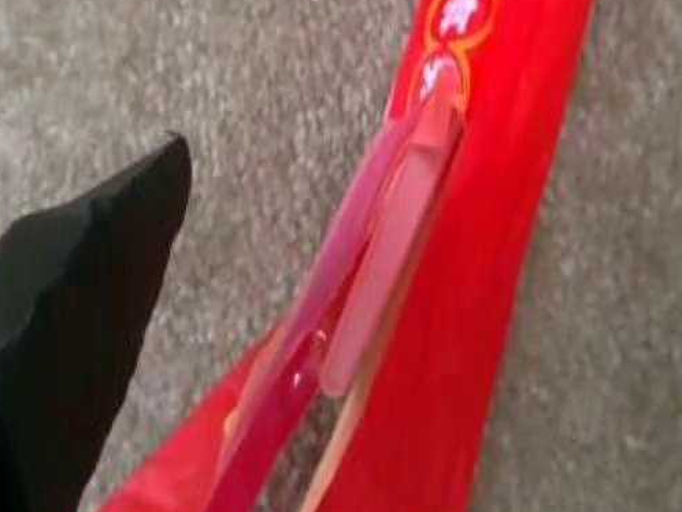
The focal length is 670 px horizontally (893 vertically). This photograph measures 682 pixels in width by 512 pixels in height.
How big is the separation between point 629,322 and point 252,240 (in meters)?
0.082

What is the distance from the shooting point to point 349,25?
0.495 ft

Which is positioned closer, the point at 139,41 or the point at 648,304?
the point at 648,304

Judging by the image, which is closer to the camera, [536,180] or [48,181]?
[536,180]

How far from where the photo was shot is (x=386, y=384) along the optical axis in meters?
0.125

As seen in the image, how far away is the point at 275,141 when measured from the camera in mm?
152

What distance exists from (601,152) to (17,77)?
5.55 inches

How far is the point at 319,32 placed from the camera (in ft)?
0.500

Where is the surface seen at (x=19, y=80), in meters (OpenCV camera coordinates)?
(-0.079, -0.033, 0.168)

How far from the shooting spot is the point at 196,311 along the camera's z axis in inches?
6.01

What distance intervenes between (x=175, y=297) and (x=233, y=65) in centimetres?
4.2

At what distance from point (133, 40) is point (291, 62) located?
0.132 ft

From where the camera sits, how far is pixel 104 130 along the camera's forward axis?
0.162 m

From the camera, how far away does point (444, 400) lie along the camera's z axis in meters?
0.127

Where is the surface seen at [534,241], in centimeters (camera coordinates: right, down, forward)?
(4.1, -0.2, 13.8)

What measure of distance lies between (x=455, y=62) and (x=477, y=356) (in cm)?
4.4

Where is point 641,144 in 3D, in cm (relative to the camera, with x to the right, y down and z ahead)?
(6.4, -1.8, 13.4)

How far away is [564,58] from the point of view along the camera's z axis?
0.426 feet

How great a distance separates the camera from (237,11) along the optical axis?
15.8cm

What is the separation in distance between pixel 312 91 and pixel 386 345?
51 mm
